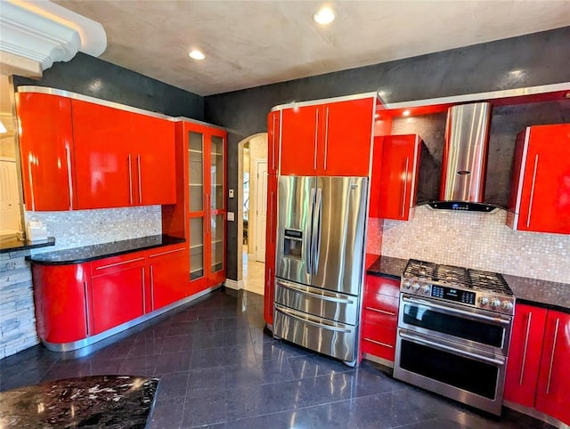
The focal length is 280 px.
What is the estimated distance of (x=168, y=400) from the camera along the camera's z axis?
2.17 m

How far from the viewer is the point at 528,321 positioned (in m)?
2.01

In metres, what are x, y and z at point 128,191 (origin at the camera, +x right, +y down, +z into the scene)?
(-1.79, -0.26, 3.18)

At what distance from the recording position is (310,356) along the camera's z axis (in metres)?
2.81

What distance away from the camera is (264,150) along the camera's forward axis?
552 cm

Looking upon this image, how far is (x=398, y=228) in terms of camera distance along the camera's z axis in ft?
9.80

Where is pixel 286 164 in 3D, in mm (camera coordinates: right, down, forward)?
(14, -516, 2846)

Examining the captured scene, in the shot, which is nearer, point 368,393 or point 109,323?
point 368,393

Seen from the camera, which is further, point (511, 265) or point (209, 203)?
point (209, 203)

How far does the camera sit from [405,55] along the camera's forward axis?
9.15 ft

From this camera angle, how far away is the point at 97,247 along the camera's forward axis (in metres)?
3.12

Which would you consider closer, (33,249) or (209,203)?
(33,249)

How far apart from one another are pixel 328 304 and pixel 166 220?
254 cm

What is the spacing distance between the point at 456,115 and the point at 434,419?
7.97 feet

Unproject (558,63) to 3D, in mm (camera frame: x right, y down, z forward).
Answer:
(2257, -1244, 2285)

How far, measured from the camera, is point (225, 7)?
2.08 meters

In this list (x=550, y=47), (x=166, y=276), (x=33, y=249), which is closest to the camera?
(x=550, y=47)

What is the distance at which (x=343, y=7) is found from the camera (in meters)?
2.06

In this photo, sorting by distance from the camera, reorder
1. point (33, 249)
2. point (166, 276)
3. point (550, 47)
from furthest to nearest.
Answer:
point (166, 276) → point (33, 249) → point (550, 47)

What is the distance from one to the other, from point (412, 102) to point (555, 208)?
4.58ft

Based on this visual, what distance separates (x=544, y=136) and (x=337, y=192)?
157 centimetres

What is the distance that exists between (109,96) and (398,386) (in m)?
4.23

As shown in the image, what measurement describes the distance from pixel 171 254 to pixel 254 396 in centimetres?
199
